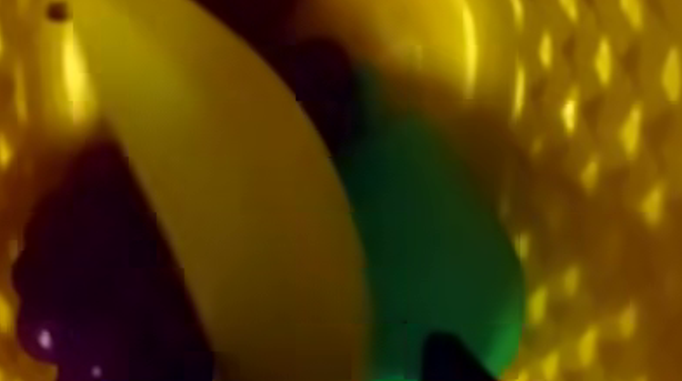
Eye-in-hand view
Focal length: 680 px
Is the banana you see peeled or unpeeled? Unpeeled
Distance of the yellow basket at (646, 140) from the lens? roughly 5.6 in
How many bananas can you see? One
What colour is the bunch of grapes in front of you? Dark purple
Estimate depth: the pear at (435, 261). roughly 6.3 in
